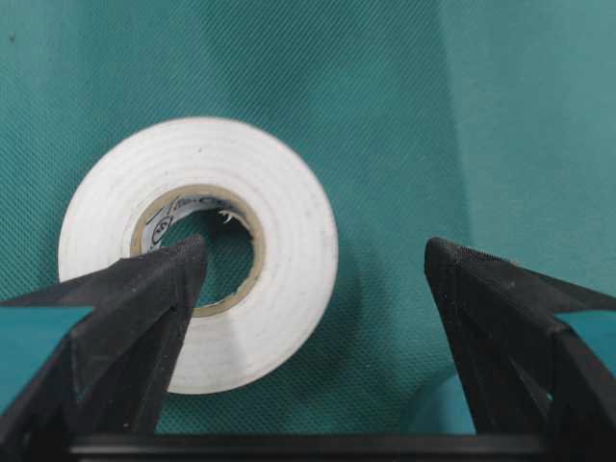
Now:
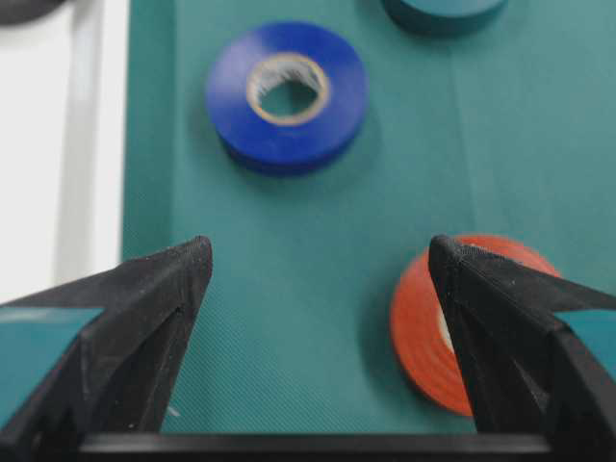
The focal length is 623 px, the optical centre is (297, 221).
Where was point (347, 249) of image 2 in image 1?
out of view
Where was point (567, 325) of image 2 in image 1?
on the gripper
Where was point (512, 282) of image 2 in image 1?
on the gripper
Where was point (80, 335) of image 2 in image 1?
on the gripper
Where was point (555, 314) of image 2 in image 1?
on the gripper
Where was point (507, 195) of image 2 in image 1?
out of view
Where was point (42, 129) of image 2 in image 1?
out of view
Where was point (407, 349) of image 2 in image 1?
out of view
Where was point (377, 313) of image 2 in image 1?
out of view
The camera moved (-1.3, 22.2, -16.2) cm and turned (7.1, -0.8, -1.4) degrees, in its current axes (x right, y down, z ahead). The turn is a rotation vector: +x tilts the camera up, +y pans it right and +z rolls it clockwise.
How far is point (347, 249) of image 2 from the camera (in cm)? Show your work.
Same point in image 1: out of view, so can't triangulate
Depth by eye ≈ 27.9 cm
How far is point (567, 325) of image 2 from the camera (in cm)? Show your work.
Same point in image 1: it moves with the camera, so can't triangulate
Depth by eye ≈ 9.9 cm
